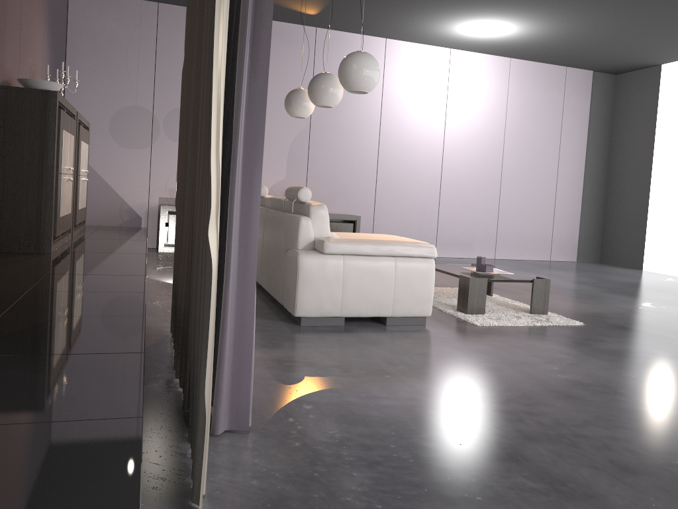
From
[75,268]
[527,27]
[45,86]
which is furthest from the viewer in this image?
[527,27]

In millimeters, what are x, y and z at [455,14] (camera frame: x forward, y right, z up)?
(6835, 1362, 2460)

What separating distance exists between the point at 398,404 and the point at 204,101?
1387 millimetres

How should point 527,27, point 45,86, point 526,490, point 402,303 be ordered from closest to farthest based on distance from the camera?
point 526,490 < point 402,303 < point 45,86 < point 527,27

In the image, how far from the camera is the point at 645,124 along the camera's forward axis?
8742 mm

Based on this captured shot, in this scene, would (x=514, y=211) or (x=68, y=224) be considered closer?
(x=68, y=224)

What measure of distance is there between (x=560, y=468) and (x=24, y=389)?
158 cm

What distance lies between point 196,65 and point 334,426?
150cm

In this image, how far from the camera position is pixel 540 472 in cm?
183

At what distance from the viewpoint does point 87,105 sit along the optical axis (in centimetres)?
697

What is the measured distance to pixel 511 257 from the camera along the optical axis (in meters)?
8.94

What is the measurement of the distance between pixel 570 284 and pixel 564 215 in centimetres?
302

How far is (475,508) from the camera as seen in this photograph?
1.59 metres

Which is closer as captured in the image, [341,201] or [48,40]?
[48,40]

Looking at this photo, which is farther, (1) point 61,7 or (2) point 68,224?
(1) point 61,7

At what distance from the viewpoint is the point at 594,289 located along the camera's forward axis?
6141 mm

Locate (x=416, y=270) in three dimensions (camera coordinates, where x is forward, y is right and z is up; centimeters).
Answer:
(377, 50, -29)

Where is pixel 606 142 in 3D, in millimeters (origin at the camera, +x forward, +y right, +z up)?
(9361, 4275, 1318)

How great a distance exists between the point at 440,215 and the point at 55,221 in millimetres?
5660

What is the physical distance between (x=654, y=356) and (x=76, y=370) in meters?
3.15

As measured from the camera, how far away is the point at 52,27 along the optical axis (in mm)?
5923

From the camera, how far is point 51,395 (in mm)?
1394

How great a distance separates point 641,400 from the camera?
259 cm
